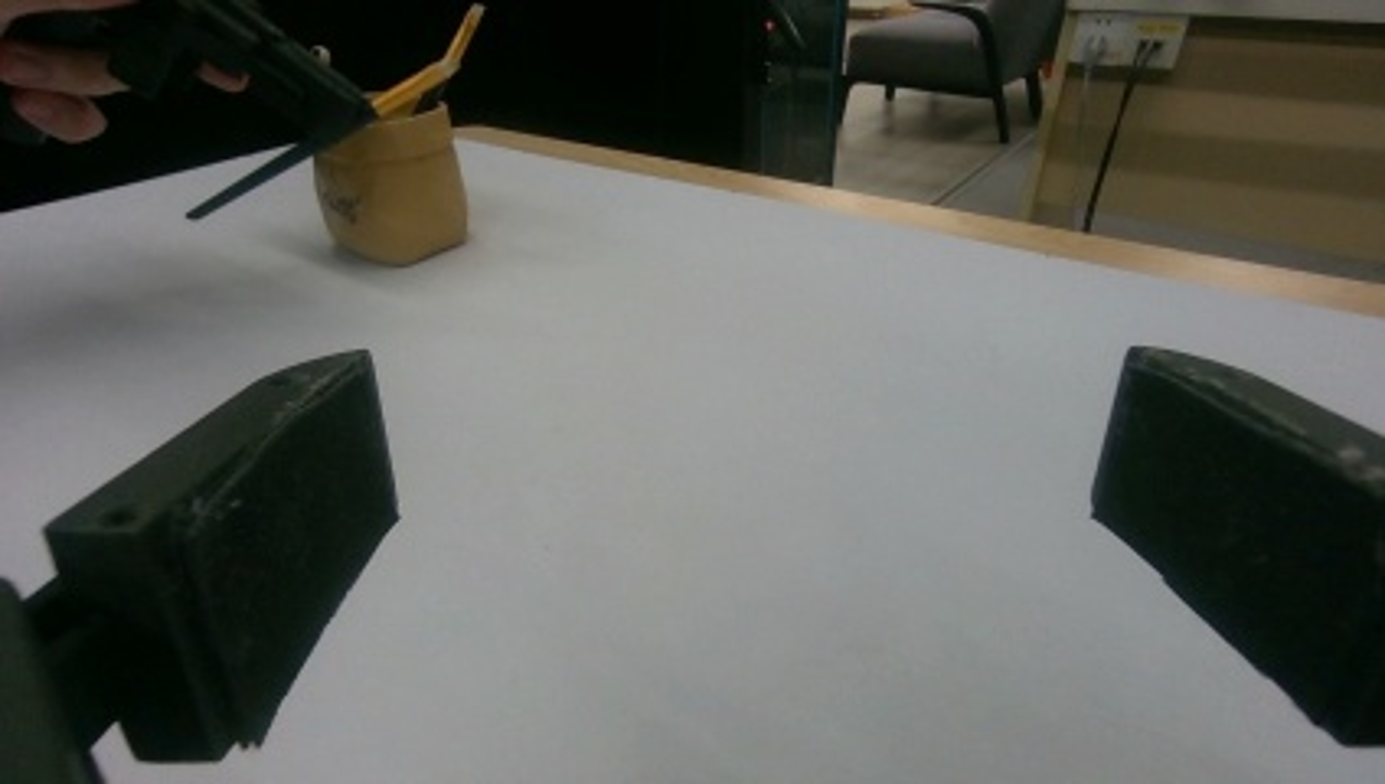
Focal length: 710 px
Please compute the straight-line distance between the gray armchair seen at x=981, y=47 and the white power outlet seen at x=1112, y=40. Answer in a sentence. The gray armchair seen at x=981, y=47 and the white power outlet seen at x=1112, y=40 are 192.5 cm apart.
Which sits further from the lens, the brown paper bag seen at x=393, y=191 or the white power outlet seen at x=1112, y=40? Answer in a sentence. For the white power outlet seen at x=1112, y=40 versus the brown paper bag seen at x=393, y=191, the deeper object is the white power outlet.
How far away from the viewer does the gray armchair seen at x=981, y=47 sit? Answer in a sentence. The gray armchair seen at x=981, y=47 sits 294.6 cm from the camera.
